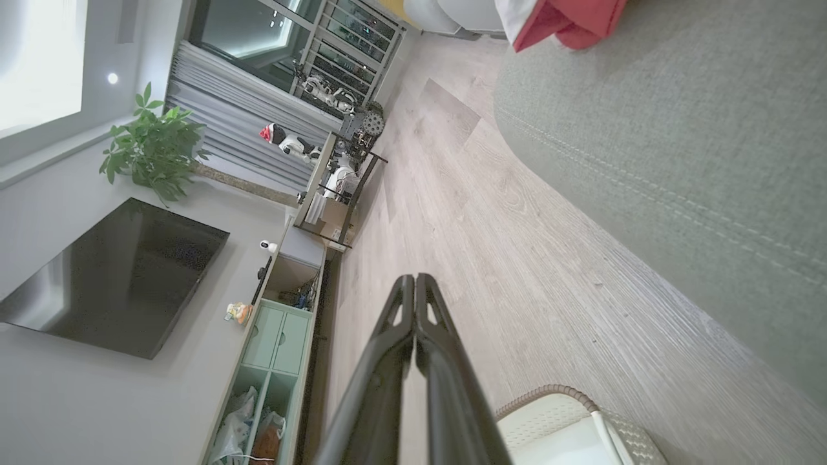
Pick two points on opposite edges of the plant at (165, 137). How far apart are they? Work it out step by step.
Physical size: about 76.0 cm
Endpoints: (134, 182), (184, 110)
Size in pixels = sqrt((184 - 134)^2 + (182 - 110)^2) = 88 px
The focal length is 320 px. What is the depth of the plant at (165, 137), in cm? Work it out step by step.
Distance from the camera = focal length * physical size / size in pixels = 320 * 76.0 / 88 = 276.4 cm
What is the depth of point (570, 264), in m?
0.64
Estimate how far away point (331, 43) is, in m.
3.45
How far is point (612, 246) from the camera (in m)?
0.56
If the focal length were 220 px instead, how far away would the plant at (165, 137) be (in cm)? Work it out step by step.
Distance from the camera = focal length * physical size / size in pixels = 220 * 76.0 / 88 = 190.0 cm
